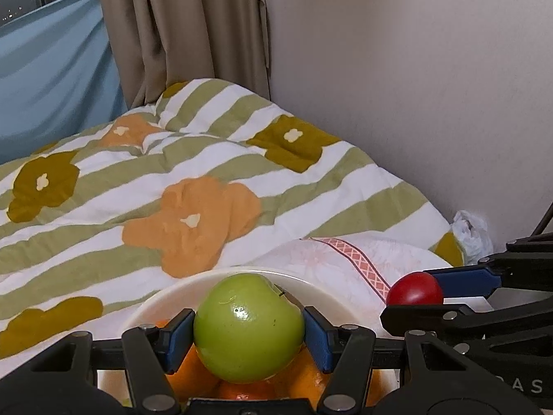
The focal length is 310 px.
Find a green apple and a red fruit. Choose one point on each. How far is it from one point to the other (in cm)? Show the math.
Green apple: pixel (248, 329), depth ≈ 12.4 cm
Red fruit: pixel (417, 288), depth ≈ 15.3 cm
Offset across the image ≈ 9.6 cm
Depth offset = 15.3 - 12.4 = 2.9 cm
Distance = √(offset across the image² + depth offset²) = √(9.6² + 2.9²) = 10.0 cm
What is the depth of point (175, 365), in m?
0.108
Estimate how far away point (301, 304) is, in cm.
22.8
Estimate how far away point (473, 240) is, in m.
0.635
